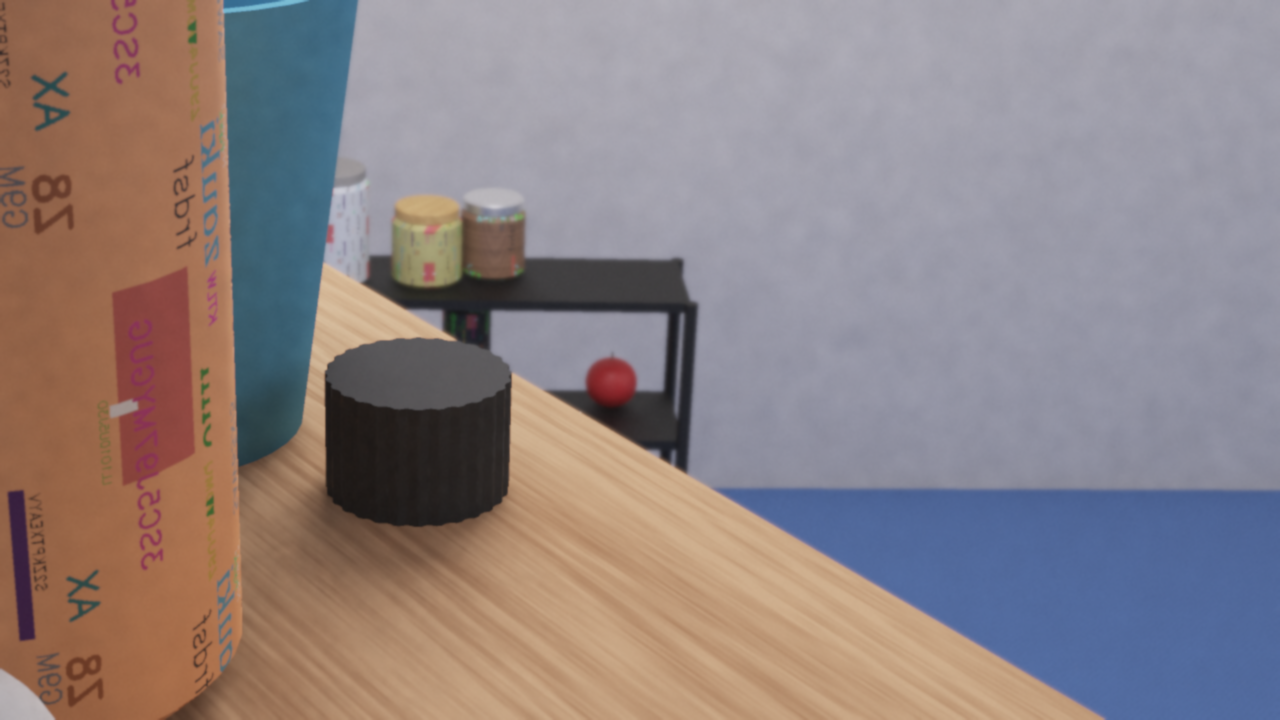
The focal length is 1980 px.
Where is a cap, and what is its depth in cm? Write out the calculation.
Pixel: (417, 431)
Opposite edges: (325, 432), (510, 432)
Size in pixels = 510 - 325 = 185 px
Physical size ≈ 3.6 cm
Depth = focal length * physical size / size in pixels = 1980 * 3.6 / 185 = 38.5 cm
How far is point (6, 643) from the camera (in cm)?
29.0
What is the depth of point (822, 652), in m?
0.350
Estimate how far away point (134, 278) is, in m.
0.281
